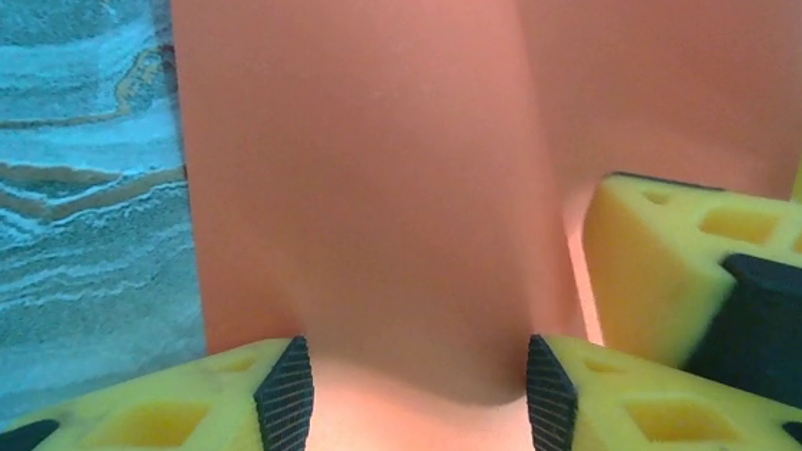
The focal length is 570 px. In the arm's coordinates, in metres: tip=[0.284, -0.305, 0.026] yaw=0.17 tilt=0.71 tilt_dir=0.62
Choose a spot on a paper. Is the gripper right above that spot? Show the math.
Paper: at (375, 96)
Going straight down, the gripper lands at: (395, 352)
Gap right in the image ≈ -0.005 m
Gap up in the image ≈ 0.044 m
Image right, in the arm's axes = (cos(yaw), sin(yaw)) = (cos(0.17), sin(0.17)) = (0.986, 0.169)
Image up, in the arm's axes = (-sin(yaw), cos(yaw)) = (-0.169, 0.986)
Move = gap right × image right + gap up × image up = -0.005 × (0.986, 0.169) + 0.044 × (-0.169, 0.986) = (-0.012, 0.043) m
Target = tip + move = (0.284, -0.305) + (-0.012, 0.043) = (0.272, -0.262) m
Length of the move = √((-0.012)² + 0.043²) = 0.045 m
Lined up (within 0.02 m)? 0.045 ≥ 0.02, so no
